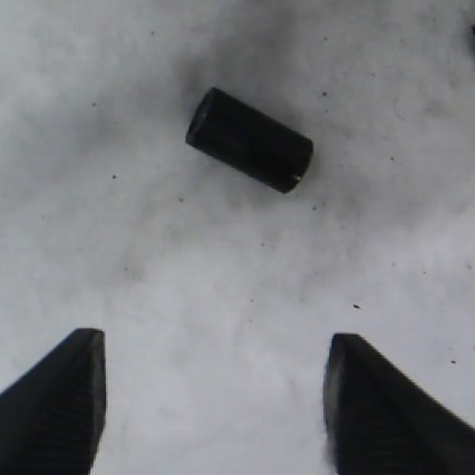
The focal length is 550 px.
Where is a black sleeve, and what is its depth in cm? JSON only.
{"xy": [248, 139], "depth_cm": 14.7}
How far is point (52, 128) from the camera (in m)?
0.155
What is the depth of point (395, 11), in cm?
15.6
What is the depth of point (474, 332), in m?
0.195
